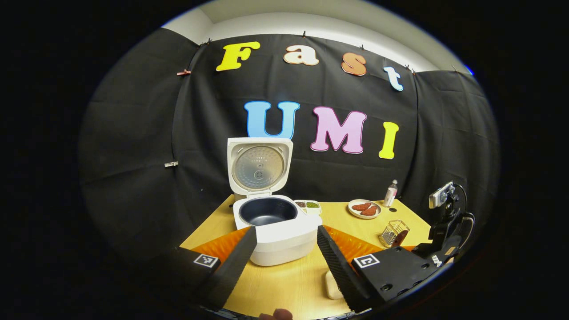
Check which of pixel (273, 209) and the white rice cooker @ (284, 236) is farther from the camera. Pixel (273, 209)
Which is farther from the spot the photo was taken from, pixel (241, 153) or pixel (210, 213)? Pixel (210, 213)
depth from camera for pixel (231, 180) 47.2 centimetres
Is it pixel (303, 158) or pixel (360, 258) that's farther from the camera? Pixel (303, 158)
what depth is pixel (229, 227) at 50.1 centimetres
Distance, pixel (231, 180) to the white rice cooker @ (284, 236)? 28.9 centimetres
